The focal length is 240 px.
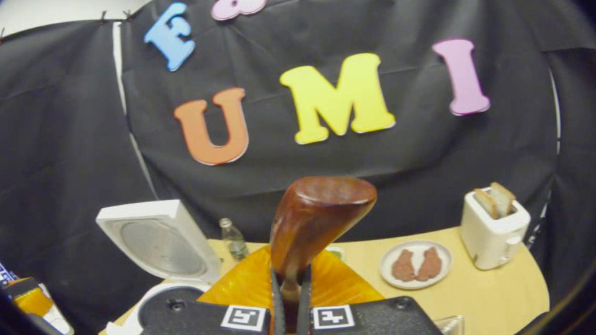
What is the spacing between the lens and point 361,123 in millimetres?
779

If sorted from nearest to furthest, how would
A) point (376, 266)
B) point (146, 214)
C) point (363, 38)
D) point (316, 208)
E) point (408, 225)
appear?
point (316, 208) → point (146, 214) → point (376, 266) → point (363, 38) → point (408, 225)

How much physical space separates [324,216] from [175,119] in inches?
37.69

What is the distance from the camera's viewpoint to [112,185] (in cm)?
74.3

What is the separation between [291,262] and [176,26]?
1070mm

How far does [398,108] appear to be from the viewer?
2.399 feet

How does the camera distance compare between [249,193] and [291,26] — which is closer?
[291,26]

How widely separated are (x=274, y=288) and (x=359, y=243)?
707 millimetres

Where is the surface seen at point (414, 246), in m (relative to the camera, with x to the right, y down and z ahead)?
(0.357, 0.277, 0.605)

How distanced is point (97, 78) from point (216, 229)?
37.42 inches

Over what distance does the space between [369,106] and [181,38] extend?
0.822 metres

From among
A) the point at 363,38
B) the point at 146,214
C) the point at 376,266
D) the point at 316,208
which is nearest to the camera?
the point at 316,208

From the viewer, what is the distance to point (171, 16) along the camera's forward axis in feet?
2.237

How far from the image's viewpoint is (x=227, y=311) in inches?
2.54

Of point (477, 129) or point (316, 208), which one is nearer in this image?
point (316, 208)

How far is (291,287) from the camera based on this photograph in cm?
10.3

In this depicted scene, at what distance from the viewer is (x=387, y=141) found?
0.770 meters

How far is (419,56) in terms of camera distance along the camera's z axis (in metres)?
0.654

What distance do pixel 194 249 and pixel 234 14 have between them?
0.918 meters

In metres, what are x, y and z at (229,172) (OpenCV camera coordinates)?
(-0.275, 0.025, 0.895)

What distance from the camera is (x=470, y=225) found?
49.6cm

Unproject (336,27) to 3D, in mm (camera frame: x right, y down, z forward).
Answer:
(150, -569, 680)
